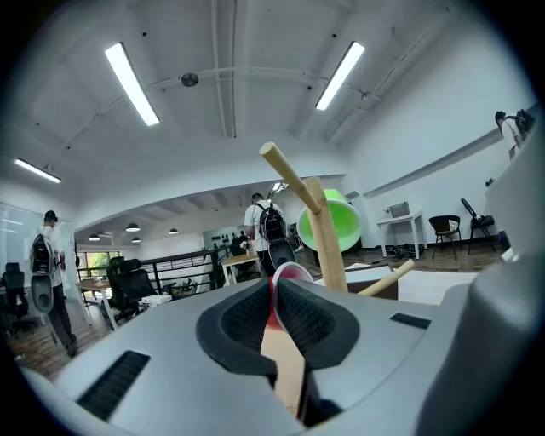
The camera sees the post at (328, 242) at a depth of 0.1 m.
Looking through the camera, the point at (174, 252) is about 4.3 m away.
From the post at (328, 242) to the point at (272, 178) it is 3.0 m.
Between the point at (368, 169) and the point at (170, 215), the one closer to the camera is the point at (368, 169).
As the crow flies, the point at (368, 169) to the point at (174, 252) is 7.1 m.
